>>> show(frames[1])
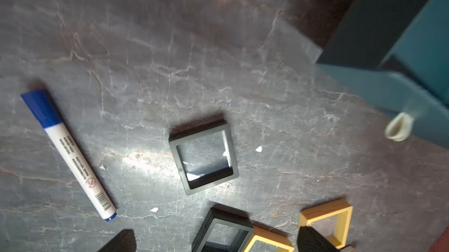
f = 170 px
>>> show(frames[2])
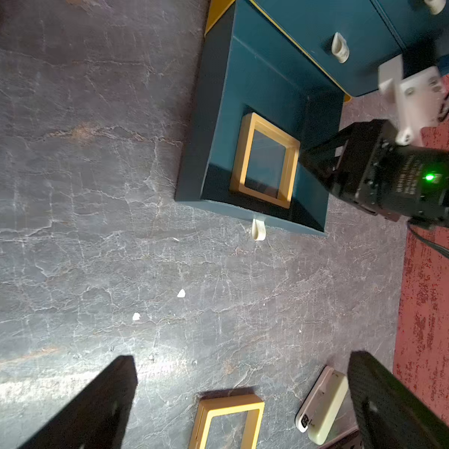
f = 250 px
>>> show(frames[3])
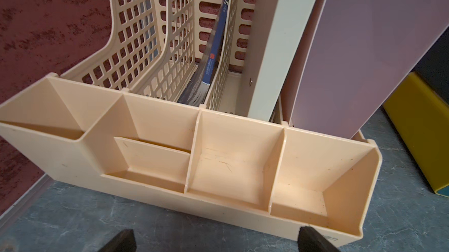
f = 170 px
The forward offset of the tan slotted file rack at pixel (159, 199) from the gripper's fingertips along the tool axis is 2.7 inches.
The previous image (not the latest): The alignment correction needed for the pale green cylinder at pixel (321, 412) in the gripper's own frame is 4.7 inches right and 12.9 inches down.
